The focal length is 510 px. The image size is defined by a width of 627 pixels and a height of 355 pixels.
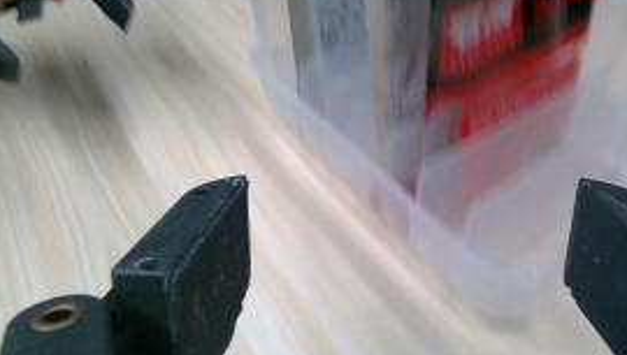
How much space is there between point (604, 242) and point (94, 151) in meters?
0.328

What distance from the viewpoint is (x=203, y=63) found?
0.403 meters

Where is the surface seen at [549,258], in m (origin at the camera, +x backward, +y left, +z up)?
(-0.237, -0.115, -0.040)

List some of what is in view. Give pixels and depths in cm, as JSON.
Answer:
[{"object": "bin", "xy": [519, 251], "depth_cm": 24.1}, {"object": "red packet", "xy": [519, 42], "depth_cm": 20.4}]

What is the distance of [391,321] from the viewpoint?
0.230 meters

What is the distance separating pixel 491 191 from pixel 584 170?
0.063 m

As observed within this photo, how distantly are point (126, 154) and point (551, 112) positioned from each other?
259mm

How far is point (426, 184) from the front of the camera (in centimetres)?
21.7

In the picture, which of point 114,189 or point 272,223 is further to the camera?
point 114,189

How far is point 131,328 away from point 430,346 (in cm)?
17.6

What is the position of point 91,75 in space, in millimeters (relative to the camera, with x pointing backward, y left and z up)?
(-411, 173, 80)

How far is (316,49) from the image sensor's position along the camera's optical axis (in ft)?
0.903

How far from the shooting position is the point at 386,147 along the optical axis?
0.229 metres

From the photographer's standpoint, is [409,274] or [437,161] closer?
[437,161]

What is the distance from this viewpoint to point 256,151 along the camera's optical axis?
0.323 m

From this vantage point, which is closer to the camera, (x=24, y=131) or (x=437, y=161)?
(x=437, y=161)

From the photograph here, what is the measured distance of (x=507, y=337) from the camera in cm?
21.5

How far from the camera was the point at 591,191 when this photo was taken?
88 mm
